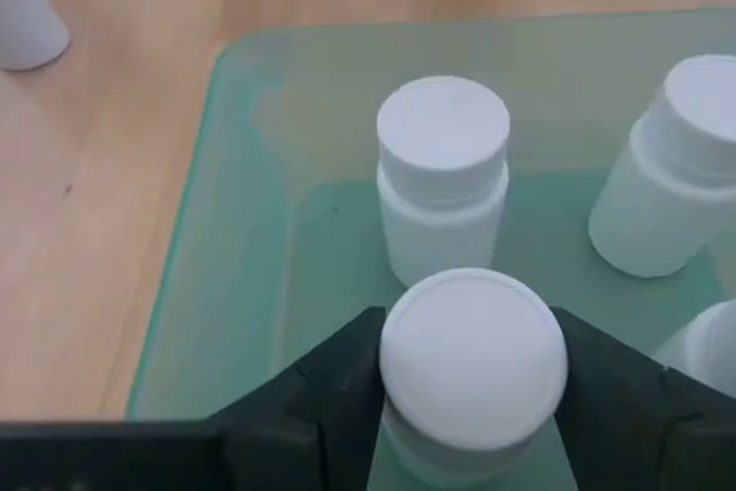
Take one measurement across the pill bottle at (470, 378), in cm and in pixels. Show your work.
True size ≈ 3.4 cm
Opposite edges: (384, 383), (566, 373)
Apparent size = sqrt((566 - 384)^2 + (383 - 373)^2) = 182 px
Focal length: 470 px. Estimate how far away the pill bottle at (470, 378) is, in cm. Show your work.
Distance from the camera = focal length * true size / apparent size = 470 * 3.4 / 182 = 8.8 cm
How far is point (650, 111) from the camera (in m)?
0.134
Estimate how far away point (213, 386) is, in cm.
15.7
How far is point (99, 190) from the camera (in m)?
0.203
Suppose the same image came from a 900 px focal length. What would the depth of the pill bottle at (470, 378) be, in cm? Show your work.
Distance from the camera = focal length * true size / apparent size = 900 * 3.4 / 182 = 16.8 cm
